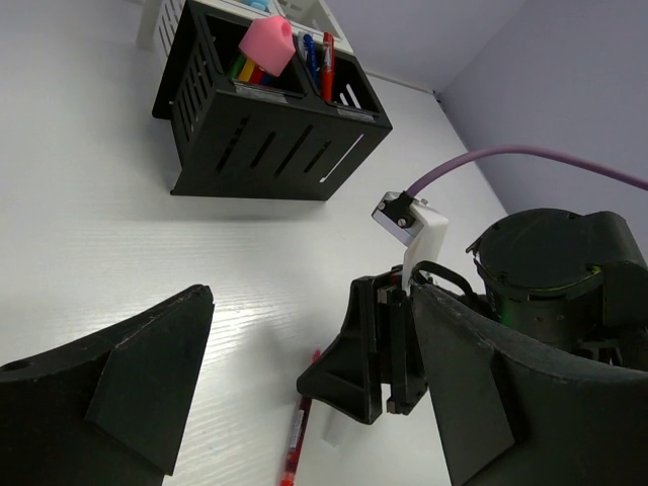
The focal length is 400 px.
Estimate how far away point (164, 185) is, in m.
0.369
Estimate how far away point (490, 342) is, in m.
0.087
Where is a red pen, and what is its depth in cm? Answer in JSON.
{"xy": [298, 432], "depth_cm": 31.5}
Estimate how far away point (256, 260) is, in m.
0.382
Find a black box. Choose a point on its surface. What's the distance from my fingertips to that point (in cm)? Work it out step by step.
Where the fingertips would meet: pixel (311, 291), depth: about 14.9 cm
Black box: pixel (250, 141), depth: about 33.9 cm
Ahead = object depth - fingertip depth = 33.9 - 14.9 = 19.0 cm
Right of the fingertips: about -6.0 cm
Down from the fingertips: about -10.8 cm
Total distance = sqrt(ahead^2 + right^2 + down^2) = sqrt(19.0^2 + (-6.0)^2 + (-10.8)^2) = 22.7 cm
